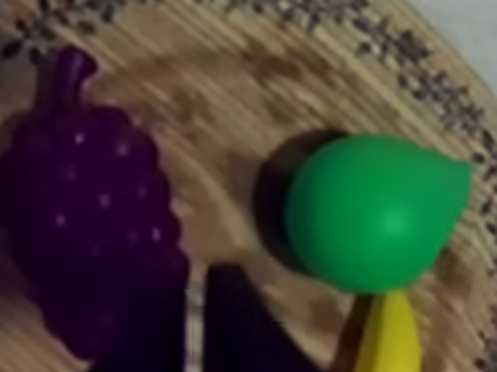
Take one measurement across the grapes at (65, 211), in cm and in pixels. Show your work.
Actual size ~ 6.8 cm
Edge pixels: (6, 243), (158, 162)
Size in pixels = sqrt((158 - 6)**2 + (243 - 162)**2) = 172 px
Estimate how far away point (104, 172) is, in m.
0.279
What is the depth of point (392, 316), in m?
0.326
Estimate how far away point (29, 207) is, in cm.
28.3
